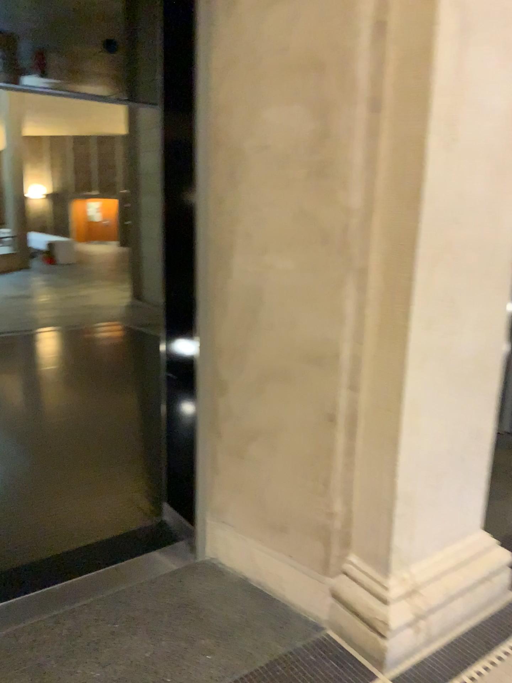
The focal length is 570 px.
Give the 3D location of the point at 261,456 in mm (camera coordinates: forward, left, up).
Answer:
(2152, -24, -461)

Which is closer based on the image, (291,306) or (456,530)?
(291,306)

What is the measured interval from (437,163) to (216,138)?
0.78 metres

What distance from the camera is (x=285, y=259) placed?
6.35ft

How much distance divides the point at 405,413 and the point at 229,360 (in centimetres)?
70

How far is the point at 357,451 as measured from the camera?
1.94 m

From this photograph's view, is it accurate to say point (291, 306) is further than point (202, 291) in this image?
No

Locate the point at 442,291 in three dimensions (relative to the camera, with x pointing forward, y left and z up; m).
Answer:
(1.83, -0.60, 0.14)

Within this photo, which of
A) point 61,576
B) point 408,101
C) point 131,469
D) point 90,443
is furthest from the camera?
point 90,443

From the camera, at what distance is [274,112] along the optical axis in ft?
6.16

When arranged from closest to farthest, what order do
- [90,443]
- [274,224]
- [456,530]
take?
[274,224] < [456,530] < [90,443]

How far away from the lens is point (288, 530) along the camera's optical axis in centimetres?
212

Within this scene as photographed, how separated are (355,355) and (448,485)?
621mm

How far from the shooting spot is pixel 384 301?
1.79 m

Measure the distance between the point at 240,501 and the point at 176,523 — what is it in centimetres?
53

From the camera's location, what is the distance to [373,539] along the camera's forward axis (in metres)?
1.98

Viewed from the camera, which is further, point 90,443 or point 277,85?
point 90,443

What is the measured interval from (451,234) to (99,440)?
2.76 meters

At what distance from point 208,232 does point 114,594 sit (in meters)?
1.43

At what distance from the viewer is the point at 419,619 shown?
1.93 m

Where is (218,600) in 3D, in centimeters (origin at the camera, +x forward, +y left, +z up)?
(217, 14, -101)

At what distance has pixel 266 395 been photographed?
82.1 inches

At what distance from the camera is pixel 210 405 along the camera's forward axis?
2277 mm
